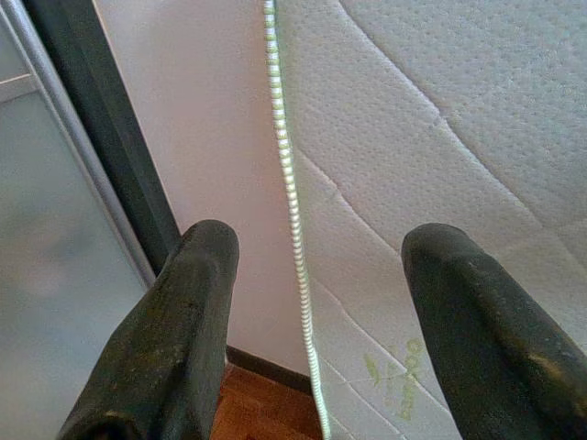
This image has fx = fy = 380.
The depth of the point at column 83, row 98 exceeds that of the point at column 556, row 38 by 36 cm.
Between the point at column 319, row 319 and the point at column 349, row 280, the one more in the foreground is the point at column 349, row 280.
A string stretched from the point at column 319, row 319 to the point at column 349, row 280 would measure 9 cm.
The camera is separated from the point at column 547, row 62 by 18 cm.
The estimated depth of the point at column 90, row 31 from the camera is 47 cm.
In camera coordinates, the point at column 532, row 195 has a depth of 22 cm.
